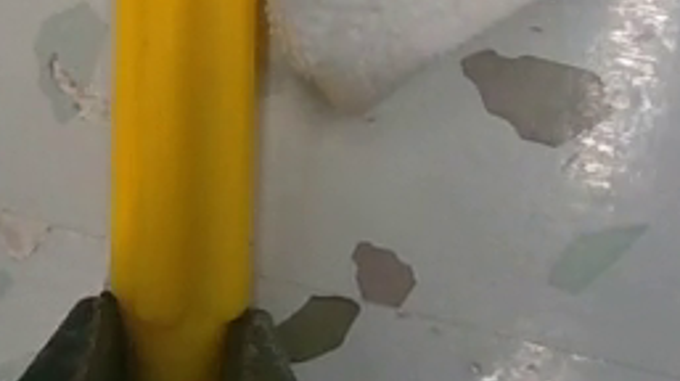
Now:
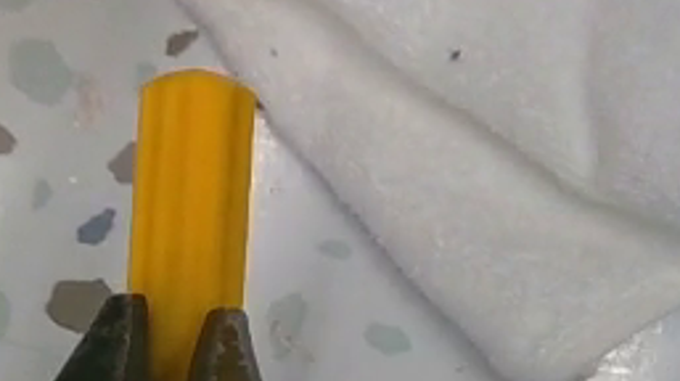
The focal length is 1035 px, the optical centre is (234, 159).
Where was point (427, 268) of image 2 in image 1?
out of view
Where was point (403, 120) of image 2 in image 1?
out of view
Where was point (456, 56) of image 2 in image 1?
out of view
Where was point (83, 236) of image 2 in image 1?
out of view
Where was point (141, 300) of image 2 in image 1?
on the gripper
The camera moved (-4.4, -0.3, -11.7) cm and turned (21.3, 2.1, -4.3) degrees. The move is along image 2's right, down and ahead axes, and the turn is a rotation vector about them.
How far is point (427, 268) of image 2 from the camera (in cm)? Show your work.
Match in image 1: out of view, so can't triangulate
Depth ≈ 24.7 cm
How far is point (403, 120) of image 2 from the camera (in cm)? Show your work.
Match in image 1: out of view, so can't triangulate
Depth ≈ 26.1 cm
